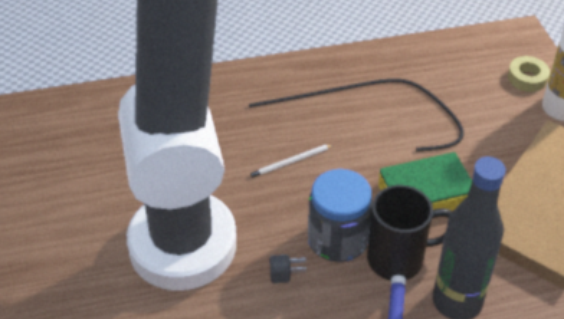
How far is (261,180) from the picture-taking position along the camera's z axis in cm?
116.8

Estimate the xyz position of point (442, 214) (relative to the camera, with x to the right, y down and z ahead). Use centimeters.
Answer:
(18.5, 6.4, 102.6)

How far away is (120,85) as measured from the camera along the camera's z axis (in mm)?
1289

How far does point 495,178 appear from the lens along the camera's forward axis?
864 mm

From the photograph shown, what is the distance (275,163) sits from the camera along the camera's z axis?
1.188 metres

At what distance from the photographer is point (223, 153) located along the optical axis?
1.200 meters

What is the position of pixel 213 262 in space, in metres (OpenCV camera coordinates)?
(-0.079, 0.118, 1.041)

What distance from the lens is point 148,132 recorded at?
903mm

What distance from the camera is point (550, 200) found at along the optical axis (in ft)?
3.651

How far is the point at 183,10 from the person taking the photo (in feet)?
2.579

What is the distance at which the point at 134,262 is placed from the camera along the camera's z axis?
3.462 ft

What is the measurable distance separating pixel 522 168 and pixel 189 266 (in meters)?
0.449

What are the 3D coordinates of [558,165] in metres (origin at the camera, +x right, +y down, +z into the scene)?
(0.362, 0.009, 1.152)
